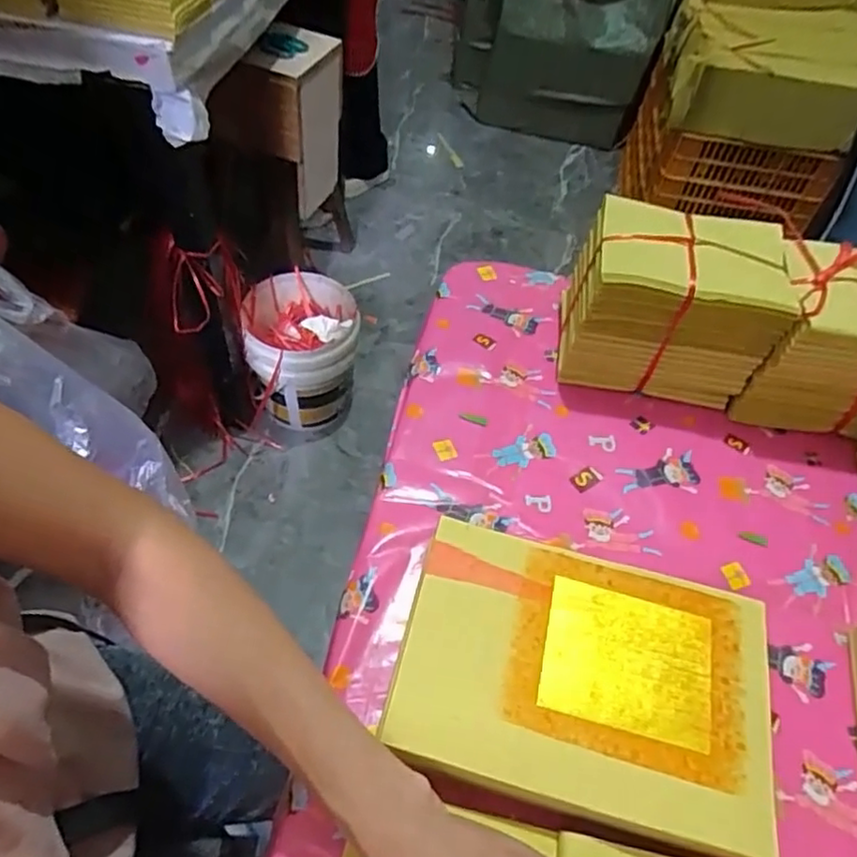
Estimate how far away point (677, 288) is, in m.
0.55
